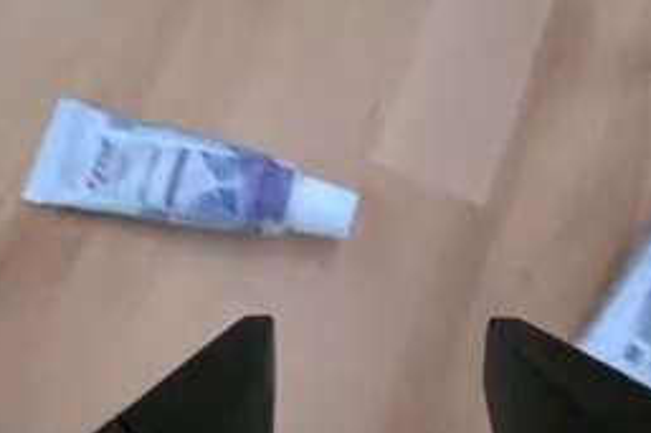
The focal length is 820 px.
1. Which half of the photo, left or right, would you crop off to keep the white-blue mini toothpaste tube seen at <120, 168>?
Right.
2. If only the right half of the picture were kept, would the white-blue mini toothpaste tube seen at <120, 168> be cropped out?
Yes.
